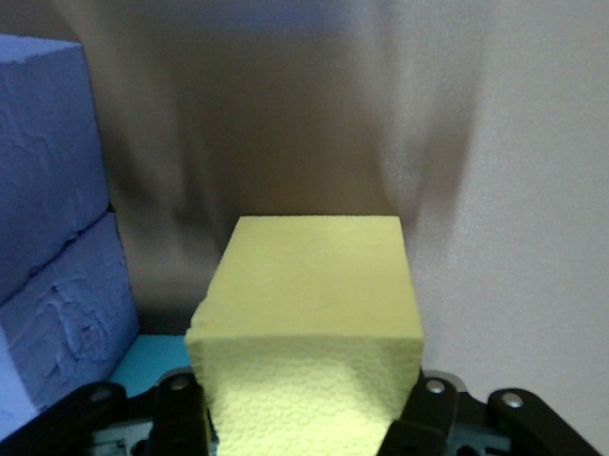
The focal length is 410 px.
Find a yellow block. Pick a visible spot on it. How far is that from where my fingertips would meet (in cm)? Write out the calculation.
Where the fingertips would meet: pixel (318, 361), depth ≈ 16.4 cm
Yellow block: pixel (304, 338), depth ≈ 10.1 cm
Ahead = object depth − fingertip depth = 10.1 − 16.4 = -6.3 cm
Right of the fingertips ≈ 0.1 cm
Down from the fingertips ≈ -3.0 cm
Total distance = √(ahead² + right² + down²) = √((-6.3)² + 0.1² + (-3.0)²) = 7.0 cm
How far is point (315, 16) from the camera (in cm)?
12.5
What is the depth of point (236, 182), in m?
0.151
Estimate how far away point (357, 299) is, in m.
0.111
